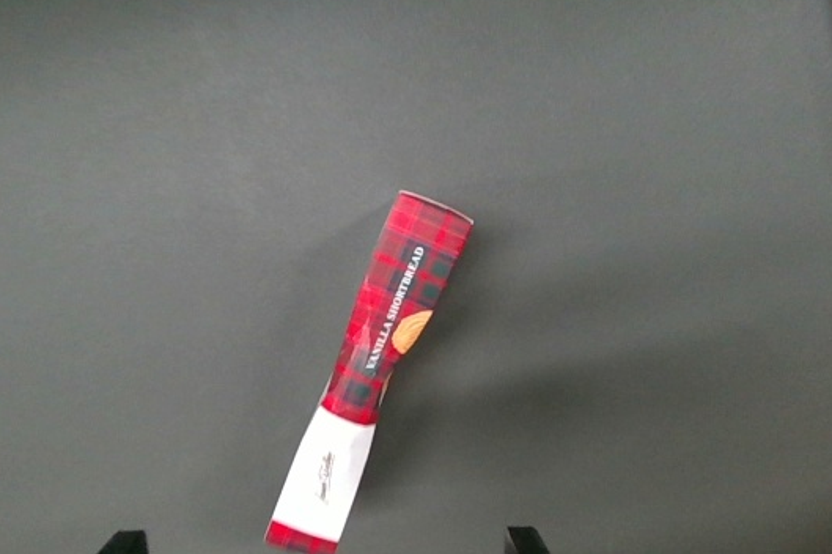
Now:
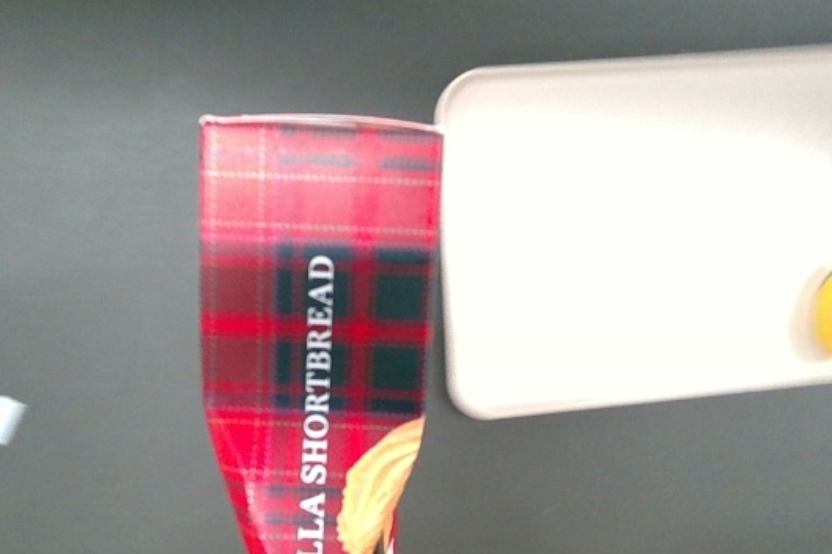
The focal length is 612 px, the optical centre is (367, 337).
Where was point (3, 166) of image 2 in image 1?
[326, 58]
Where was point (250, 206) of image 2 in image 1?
moved
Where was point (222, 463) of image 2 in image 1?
moved
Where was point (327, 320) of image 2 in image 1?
moved
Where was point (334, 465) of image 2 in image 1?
moved
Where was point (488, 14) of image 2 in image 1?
out of view
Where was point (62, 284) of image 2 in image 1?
[411, 176]
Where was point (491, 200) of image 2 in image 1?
out of view
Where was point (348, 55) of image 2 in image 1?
out of view
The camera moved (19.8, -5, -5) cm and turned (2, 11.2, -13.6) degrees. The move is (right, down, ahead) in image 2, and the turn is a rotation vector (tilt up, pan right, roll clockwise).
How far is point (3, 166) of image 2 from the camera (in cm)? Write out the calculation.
In image 1: (326, 58)
Lens distortion: small
Without the rotation = (326, 58) rotated by (-2, -11.2, 13.6) degrees = (271, 62)
Parallax in x = 271 - 3 = 268 px
Pixels from centre = 271 - 367 = -96 px
Depth = (focal length × move right - pixels from centre × move ahead) / parallax = (612 × 19.8 - (-96) × (-5)) / 268 = (12117.6 - 480) / 268 = 11637.6 / 268 = 43.4 cm
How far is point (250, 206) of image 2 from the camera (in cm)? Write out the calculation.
In image 1: it moved, so can't triangulate
Depth by eye ≈ 9.3 cm
